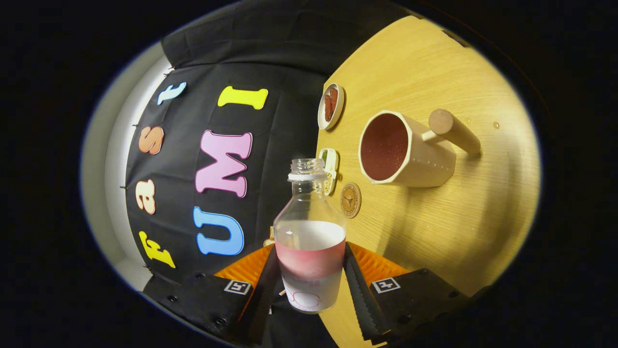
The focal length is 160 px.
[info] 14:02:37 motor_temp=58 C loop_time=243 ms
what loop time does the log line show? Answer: the log line shows a loop time of 243 ms.
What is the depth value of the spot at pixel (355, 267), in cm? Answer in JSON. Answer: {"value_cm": 9.5}
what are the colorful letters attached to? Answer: they're on the black cloth behind the table.
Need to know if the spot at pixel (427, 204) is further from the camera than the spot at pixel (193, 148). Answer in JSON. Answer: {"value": false}
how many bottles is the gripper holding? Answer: the gripper is holding one bottle.
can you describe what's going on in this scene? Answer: a gripper with orange and black fingers is holding a clear plastic bottle with a pink and white label. beside it is a light wooden table with a big mug-like cup, a small dish and a round wooden disc. colorful letters spelling 'fast umi' are stuck on a black cloth in the background.
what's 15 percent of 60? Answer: it's 9
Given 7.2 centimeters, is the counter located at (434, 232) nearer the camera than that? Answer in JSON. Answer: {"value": false}
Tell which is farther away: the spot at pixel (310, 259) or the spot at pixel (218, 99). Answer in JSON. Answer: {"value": "spot at pixel (218, 99)"}
